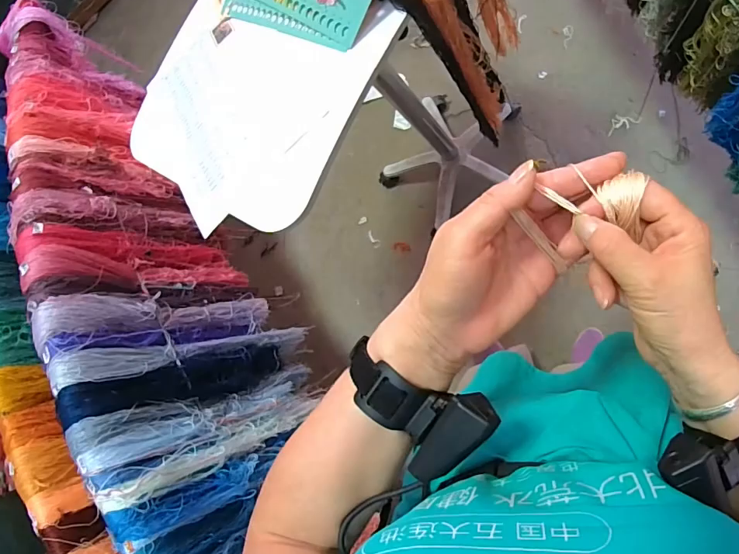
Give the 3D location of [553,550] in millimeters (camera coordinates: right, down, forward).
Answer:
(82, 137, 196)

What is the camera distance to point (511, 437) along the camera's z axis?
361 mm

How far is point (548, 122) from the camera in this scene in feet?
4.208

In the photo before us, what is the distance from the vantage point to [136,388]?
25.59 inches

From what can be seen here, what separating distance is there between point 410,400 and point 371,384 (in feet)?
0.087

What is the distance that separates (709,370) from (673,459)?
59 millimetres

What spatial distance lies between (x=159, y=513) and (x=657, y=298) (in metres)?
0.653

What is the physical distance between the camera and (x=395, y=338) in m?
0.294

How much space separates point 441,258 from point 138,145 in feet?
1.729

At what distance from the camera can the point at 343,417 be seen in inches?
11.96

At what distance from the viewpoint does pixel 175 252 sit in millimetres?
911

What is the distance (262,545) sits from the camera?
0.305 metres

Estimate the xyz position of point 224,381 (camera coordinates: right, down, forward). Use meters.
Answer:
(-0.272, 0.180, 0.827)

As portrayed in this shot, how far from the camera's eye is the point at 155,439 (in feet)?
2.063

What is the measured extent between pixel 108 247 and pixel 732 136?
110.0cm

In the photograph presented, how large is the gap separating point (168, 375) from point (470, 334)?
2.001ft

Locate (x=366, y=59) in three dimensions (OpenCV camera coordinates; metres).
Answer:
(-0.016, -0.226, 0.470)

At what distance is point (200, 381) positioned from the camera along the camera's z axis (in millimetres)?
781
